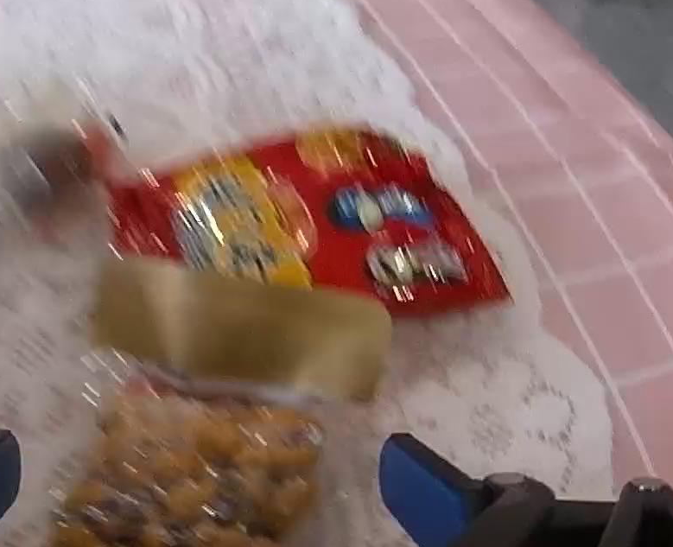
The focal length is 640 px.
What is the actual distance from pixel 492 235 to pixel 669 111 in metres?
1.115

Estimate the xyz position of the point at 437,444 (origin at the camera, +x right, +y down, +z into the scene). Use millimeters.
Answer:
(32, 52, 194)

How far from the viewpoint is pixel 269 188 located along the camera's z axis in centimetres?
21.7

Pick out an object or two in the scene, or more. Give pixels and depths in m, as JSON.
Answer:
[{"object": "gold header", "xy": [238, 327], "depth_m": 0.166}]

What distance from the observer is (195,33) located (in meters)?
0.334

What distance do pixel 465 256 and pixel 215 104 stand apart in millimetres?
142

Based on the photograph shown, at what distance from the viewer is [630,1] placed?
1.473 m

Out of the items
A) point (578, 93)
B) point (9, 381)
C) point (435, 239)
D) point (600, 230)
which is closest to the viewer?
point (9, 381)

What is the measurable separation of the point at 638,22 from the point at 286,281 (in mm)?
1547

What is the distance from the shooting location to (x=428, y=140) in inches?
11.37

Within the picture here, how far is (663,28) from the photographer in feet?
4.582

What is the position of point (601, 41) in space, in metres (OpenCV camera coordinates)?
(0.603, -0.500, 1.284)

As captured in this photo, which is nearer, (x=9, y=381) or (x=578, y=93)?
(x=9, y=381)

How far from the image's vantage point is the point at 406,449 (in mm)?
126

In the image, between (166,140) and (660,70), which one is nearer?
(166,140)

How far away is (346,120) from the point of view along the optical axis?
29.1 centimetres

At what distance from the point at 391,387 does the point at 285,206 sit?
68 millimetres

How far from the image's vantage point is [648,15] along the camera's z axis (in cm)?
143.0
